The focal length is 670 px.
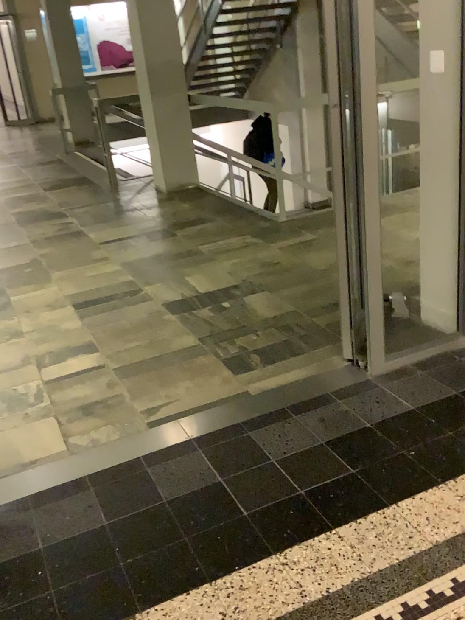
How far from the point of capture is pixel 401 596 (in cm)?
173

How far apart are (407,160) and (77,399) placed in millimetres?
2366

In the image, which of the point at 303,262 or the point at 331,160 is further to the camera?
the point at 303,262

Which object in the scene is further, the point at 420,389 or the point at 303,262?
the point at 303,262

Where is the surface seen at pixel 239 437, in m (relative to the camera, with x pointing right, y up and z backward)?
(0.03, -0.47, -2.49)

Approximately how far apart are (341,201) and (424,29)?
74 centimetres

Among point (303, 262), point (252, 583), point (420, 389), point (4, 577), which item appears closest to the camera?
point (252, 583)

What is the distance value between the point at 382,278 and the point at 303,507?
156 centimetres

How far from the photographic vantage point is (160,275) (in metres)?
4.32

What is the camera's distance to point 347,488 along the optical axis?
2154 millimetres

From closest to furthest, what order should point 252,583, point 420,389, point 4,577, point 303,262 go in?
point 252,583, point 4,577, point 420,389, point 303,262

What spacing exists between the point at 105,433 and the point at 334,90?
1562 mm

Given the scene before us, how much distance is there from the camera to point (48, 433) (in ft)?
8.74

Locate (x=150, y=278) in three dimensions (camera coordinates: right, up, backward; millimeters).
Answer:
(-519, 202, -4274)

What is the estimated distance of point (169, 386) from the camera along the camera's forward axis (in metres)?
2.91

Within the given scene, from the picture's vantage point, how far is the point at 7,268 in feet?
15.7

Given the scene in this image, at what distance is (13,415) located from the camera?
2.83 m

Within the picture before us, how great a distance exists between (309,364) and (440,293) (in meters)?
0.68

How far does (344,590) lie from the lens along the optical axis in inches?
70.0

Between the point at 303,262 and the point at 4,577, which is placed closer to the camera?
the point at 4,577

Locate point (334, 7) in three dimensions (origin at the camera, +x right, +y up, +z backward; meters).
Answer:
(0.36, 1.05, -2.33)

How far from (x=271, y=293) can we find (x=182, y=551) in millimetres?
2012

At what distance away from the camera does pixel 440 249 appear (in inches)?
116
